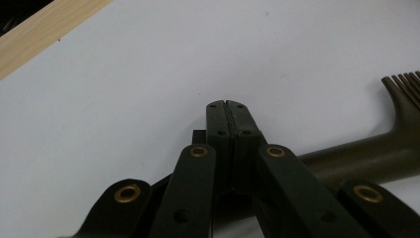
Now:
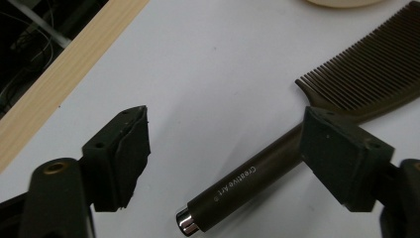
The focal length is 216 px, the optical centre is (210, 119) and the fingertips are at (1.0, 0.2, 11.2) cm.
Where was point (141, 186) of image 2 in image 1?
[132, 164]
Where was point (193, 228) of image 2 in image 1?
out of view
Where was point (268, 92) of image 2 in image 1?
[335, 84]
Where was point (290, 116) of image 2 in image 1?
[360, 121]
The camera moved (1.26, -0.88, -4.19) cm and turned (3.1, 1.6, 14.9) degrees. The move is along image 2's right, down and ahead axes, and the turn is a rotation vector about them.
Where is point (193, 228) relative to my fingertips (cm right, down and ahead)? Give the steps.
In image 1: out of view, so can't triangulate
Depth by eye ≈ 11.3 cm
Right of the camera = (x - centre x) * depth / focal length = (193 - 210) * 11.3 / 216 = -0.9 cm
Down from the camera = (y - centre y) * depth / focal length = (228 - 119) * 11.3 / 216 = 5.7 cm
Offset = (right, down, depth) - fingertips = (-0.9, 5.7, 11.3) - (1.0, 0.2, 11.2) = (-1.9, 5.5, 0.1) cm
Between the fingers? no
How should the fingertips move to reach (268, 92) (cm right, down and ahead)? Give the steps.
In image 1: (335, 84)
Lens distortion: small
Corrected for the turn = (335, 84) rotated by (-3.1, -1.6, -14.9) degrees = (315, 67)
Shift in x = 315 - 268 = 47 px
Pixels from centre = 315 - 210 = 105 px
Depth = (focal length * move right - pixels from centre * move ahead) / shift = (216 * 1.26 - 105 * (-4.19)) / 47 = (272.16 - (-439.95)) / 47 = 712.11 / 47 = 15.2 cm
Right of the camera = (x - centre x) * depth / focal length = (268 - 210) * 15.2 / 216 = 4.1 cm
Down from the camera = (y - centre y) * depth / focal length = (92 - 119) * 15.2 / 216 = -1.9 cm
Offset = (right, down, depth) - fingertips = (4.1, -1.9, 15.2) - (1.0, 0.2, 11.2) = (3.1, -2.1, 4.0) cm
Between the fingers? no
